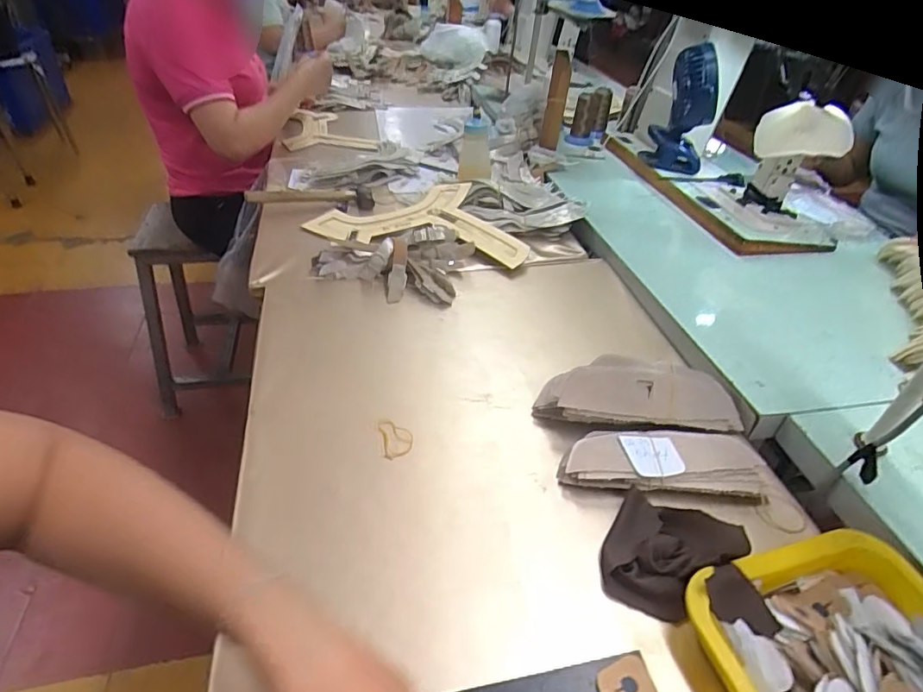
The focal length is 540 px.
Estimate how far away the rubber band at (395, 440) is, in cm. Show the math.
Opposite edges: (391, 421), (391, 460)
Real span ≈ 4.1 cm
Span in the image = 460 − 421 = 39 px
Depth = focal length × real span ÷ span in the image = 540 × 4.1 ÷ 39 = 56.8 cm
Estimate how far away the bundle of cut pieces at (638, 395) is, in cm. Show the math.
Opposite edges: (531, 408), (743, 424)
Real span ≈ 23.0 cm
Span in the image = √((743 − 531)² + (424 − 408)²) = 213 px
Depth = focal length × real span ÷ span in the image = 540 × 23.0 ÷ 213 = 58.3 cm
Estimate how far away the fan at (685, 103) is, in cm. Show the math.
Opposite edges: (704, 41), (666, 172)
Real span ≈ 26.7 cm
Span in the image = √((704 − 666)² + (172 − 41)²) = 136 px
Depth = focal length × real span ÷ span in the image = 540 × 26.7 ÷ 136 = 106.0 cm
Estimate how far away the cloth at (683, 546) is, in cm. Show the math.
Opposite edges: (620, 505), (751, 552)
Real span ≈ 11.7 cm
Span in the image = √((751 − 620)² + (552 − 505)²) = 139 px
Depth = focal length × real span ÷ span in the image = 540 × 11.7 ÷ 139 = 45.5 cm
